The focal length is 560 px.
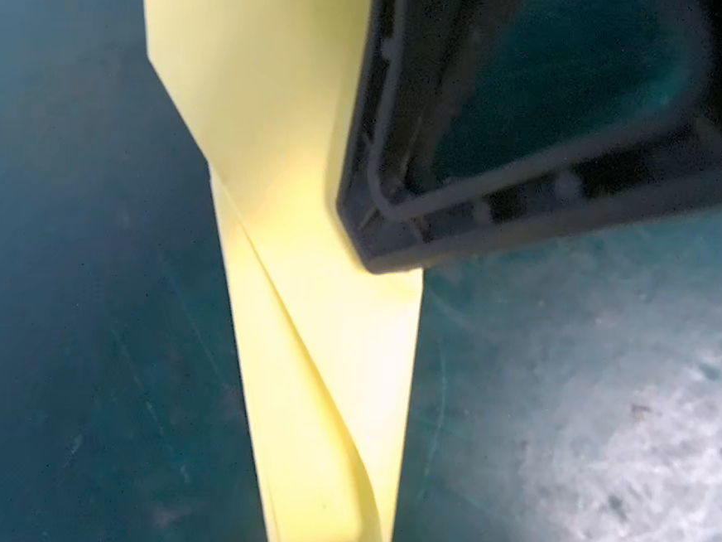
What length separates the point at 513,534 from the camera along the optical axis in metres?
0.102

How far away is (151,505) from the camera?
109 mm

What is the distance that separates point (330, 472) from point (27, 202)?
3.20 inches

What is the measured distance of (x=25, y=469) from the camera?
113 mm

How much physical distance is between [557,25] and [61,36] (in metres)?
0.101

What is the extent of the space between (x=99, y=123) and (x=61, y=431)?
0.059 metres

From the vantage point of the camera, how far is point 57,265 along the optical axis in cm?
11.3

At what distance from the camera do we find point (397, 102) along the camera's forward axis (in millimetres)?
77

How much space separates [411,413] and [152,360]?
5.1 cm

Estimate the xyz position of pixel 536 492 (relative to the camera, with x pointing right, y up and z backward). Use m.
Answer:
(0.030, -0.036, -0.101)

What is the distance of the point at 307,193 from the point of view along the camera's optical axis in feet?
0.342

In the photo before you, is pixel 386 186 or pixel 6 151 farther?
pixel 6 151

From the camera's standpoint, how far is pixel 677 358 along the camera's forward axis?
0.098 metres

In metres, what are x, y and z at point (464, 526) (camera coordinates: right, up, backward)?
(0.018, -0.042, -0.103)

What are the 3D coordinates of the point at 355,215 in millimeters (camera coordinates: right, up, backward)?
(-1, 9, -94)

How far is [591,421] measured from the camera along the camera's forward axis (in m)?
0.100

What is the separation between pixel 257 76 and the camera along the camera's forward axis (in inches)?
4.23

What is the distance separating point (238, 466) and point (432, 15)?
82mm

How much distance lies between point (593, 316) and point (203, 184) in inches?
3.00
